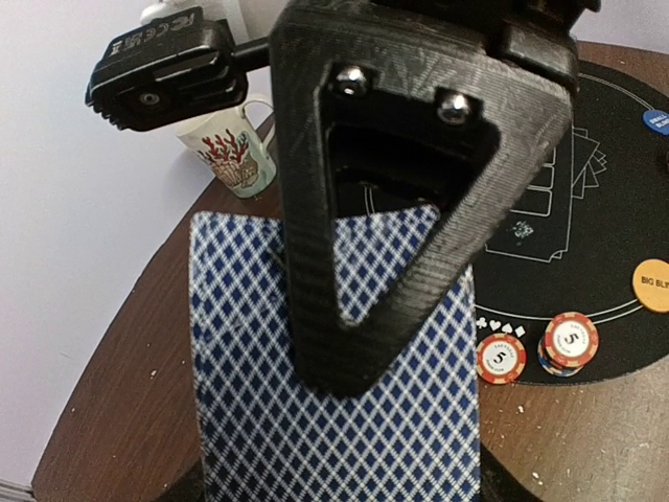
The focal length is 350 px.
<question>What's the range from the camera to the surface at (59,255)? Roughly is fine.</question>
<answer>16 in</answer>
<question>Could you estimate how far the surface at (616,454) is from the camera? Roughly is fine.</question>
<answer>7 in</answer>
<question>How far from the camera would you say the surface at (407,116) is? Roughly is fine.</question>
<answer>3 in</answer>
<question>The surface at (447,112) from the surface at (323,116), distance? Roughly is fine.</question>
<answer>1 in</answer>
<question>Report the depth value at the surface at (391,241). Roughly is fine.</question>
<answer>3 in</answer>
